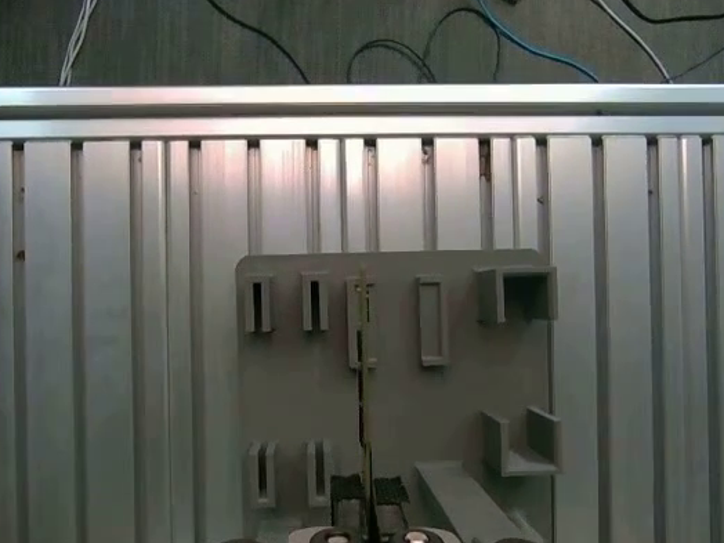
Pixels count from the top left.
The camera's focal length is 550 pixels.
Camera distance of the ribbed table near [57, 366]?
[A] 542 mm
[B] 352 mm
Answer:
B
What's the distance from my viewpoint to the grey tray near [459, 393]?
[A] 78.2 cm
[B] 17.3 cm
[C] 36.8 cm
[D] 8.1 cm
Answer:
C
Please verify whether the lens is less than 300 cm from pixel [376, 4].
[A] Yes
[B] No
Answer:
A
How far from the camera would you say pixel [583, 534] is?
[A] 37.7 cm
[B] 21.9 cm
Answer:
A
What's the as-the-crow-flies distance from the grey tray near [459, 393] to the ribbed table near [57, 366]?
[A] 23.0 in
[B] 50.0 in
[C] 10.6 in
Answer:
C
